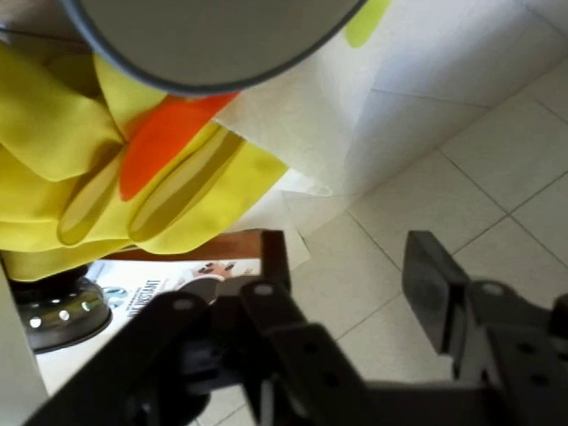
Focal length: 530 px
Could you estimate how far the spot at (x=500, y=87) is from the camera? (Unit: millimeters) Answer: roughly 508 millimeters
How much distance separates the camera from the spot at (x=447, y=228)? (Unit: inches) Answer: roughly 19.3 inches
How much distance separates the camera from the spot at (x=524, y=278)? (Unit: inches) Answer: roughly 18.2 inches
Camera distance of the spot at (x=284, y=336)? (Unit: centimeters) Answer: roughly 10.0 centimeters
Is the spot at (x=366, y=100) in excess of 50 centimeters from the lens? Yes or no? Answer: no
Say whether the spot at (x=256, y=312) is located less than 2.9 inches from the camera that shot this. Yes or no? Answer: no
